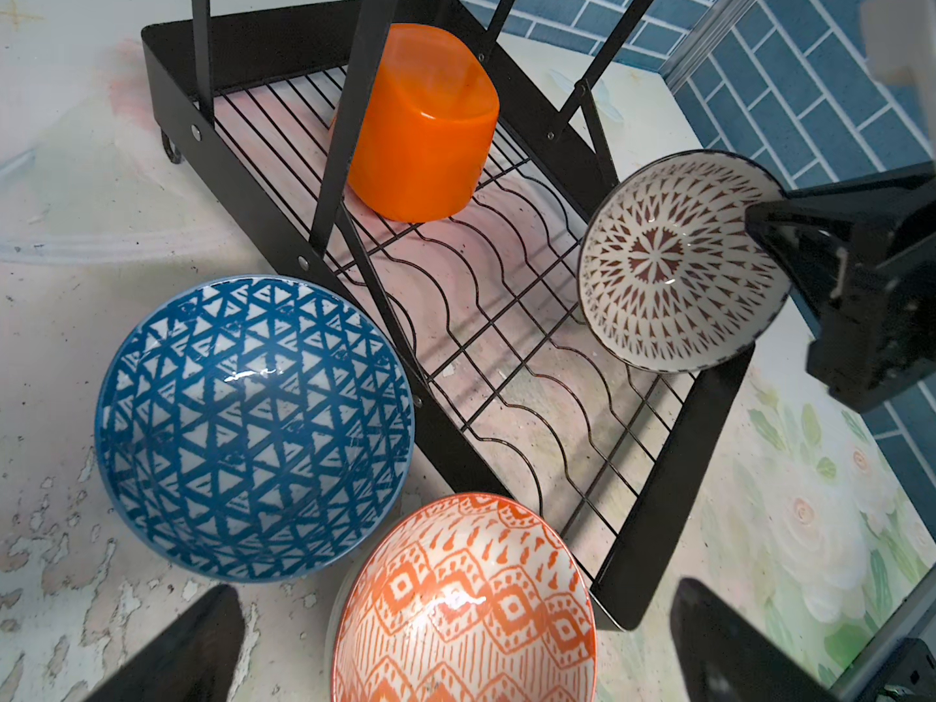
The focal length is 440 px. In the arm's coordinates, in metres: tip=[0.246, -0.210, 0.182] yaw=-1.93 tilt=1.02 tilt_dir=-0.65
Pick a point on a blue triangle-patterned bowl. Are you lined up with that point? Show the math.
Blue triangle-patterned bowl: pixel (257, 422)
Spot straight below the gripper: (309, 602)
Error right in the picture ≈ -0.042 m
Error up in the picture ≈ 0.073 m
Picture right, in the arm's axes = (cos(yaw), sin(yaw)) = (cos(-1.93), sin(-1.93)) = (-0.352, -0.936)
Picture up, in the arm's axes = (-sin(yaw), cos(yaw)) = (0.936, -0.352)
Move = error right × picture right + error up × picture up = -0.042 × (-0.352, -0.936) + 0.073 × (0.936, -0.352) = (0.083, 0.014) m
Goal = tip + move = (0.246, -0.210) + (0.083, 0.014) = (0.329, -0.196) m
Distance to move = √(0.083² + 0.014²) = 0.084 m
Lined up (within 0.02 m)? 0.084 ≥ 0.02, so no
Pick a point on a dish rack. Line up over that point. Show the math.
Dish rack: pixel (566, 431)
Spot straight below the gripper: (309, 602)
Error right in the picture ≈ 0.176 m
Error up in the picture ≈ 0.104 m
Picture right, in the arm's axes = (cos(yaw), sin(yaw)) = (cos(-1.93), sin(-1.93)) = (-0.352, -0.936)
Picture up, in the arm's axes = (-sin(yaw), cos(yaw)) = (0.936, -0.352)
Move = error right × picture right + error up × picture up = 0.176 × (-0.352, -0.936) + 0.104 × (0.936, -0.352) = (0.035, -0.201) m
Goal = tip + move = (0.246, -0.210) + (0.035, -0.201) = (0.281, -0.411) m
Distance to move = √(0.035² + (-0.201)²) = 0.204 m
Lined up to begin with (within 0.02 m)? 0.204 ≥ 0.02, so no
